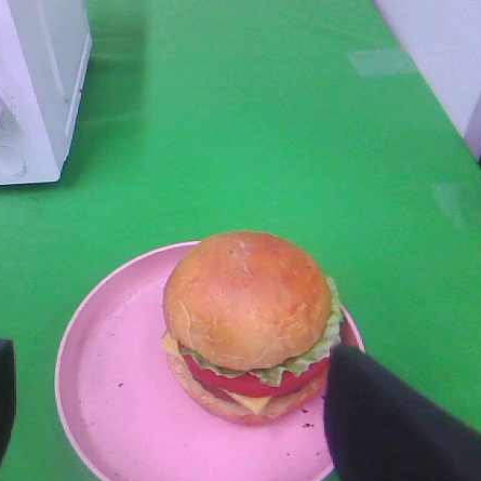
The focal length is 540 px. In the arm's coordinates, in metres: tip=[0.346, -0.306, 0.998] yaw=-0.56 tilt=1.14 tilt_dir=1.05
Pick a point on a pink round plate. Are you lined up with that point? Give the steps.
Pink round plate: at (122, 423)
Spot straight below the gripper: below the picture
Gap right in the picture ≈ -0.051 m
Gap up in the picture ≈ 0.112 m
Picture right, in the arm's axes = (cos(yaw), sin(yaw)) = (cos(-0.56), sin(-0.56)) = (0.847, -0.531)
Picture up, in the arm's axes = (-sin(yaw), cos(yaw)) = (0.531, 0.847)
Move = gap right · picture right + gap up · picture up = -0.051 · (0.847, -0.531) + 0.112 · (0.531, 0.847) = (0.016, 0.122) m
Goal = tip + move = (0.346, -0.306) + (0.016, 0.122) = (0.362, -0.184) m
Length of the move = √(0.016² + 0.122²) = 0.123 m
Lined up (within 0.02 m)? 0.123 ≥ 0.02, so no
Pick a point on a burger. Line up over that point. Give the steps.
Burger: at (251, 325)
Spot straight below the gripper: below the picture
Gap right in the picture ≈ 0.037 m
Gap up in the picture ≈ 0.128 m
Picture right, in the arm's axes = (cos(yaw), sin(yaw)) = (cos(-0.56), sin(-0.56)) = (0.847, -0.531)
Picture up, in the arm's axes = (-sin(yaw), cos(yaw)) = (0.531, 0.847)
Move = gap right · picture right + gap up · picture up = 0.037 · (0.847, -0.531) + 0.128 · (0.531, 0.847) = (0.099, 0.089) m
Goal = tip + move = (0.346, -0.306) + (0.099, 0.089) = (0.445, -0.217) m
Length of the move = √(0.099² + 0.089²) = 0.133 m
Lined up before the move (within 0.02 m)? 0.133 ≥ 0.02, so no
